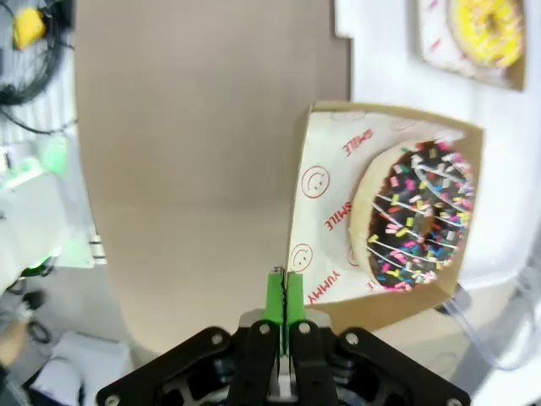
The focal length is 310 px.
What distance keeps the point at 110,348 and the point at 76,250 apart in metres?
1.42

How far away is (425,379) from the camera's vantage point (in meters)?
0.07

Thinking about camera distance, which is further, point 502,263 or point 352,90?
point 502,263

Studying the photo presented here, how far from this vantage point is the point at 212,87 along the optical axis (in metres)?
0.26

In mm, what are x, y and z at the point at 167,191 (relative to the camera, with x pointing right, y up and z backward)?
(-105, 19, -298)

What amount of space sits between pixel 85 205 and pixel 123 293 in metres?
0.20

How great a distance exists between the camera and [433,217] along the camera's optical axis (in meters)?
0.15

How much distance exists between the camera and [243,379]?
7.9 centimetres

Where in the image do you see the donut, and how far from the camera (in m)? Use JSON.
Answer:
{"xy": [415, 216], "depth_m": 0.150}

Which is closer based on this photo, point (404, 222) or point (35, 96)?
point (404, 222)

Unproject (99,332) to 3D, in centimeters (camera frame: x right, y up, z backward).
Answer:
(-104.4, -73.9, -155.4)

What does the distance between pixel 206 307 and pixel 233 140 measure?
204 millimetres

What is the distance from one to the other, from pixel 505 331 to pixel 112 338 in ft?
6.22

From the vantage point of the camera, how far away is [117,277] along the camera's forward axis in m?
0.34

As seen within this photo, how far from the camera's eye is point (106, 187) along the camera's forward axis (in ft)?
0.96

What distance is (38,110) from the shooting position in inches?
15.04

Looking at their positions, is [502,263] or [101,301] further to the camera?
[101,301]

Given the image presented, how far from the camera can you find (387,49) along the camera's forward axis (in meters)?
0.24
